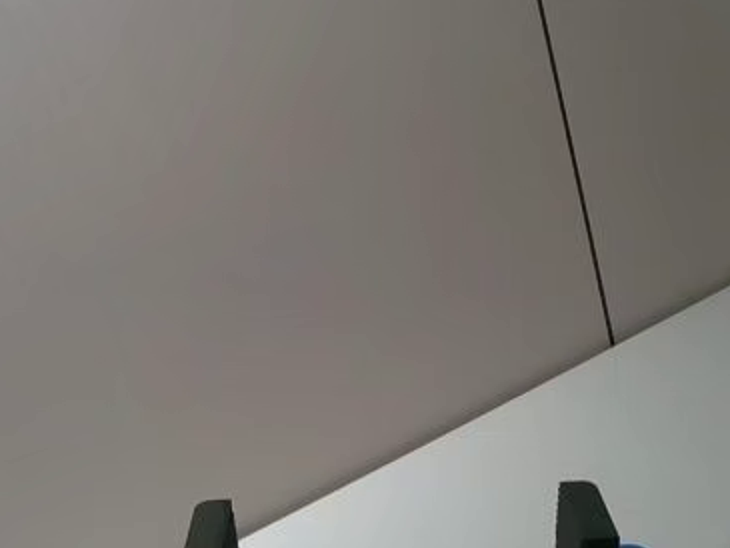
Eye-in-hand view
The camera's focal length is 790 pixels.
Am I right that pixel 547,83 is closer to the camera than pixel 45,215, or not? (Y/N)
N
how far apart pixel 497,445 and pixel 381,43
They're about 31.0 centimeters apart.
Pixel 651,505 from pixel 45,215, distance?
The distance is about 42.3 centimeters.
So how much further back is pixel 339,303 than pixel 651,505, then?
8.2 centimeters behind.
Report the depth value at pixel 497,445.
Its depth is about 60.2 centimeters.
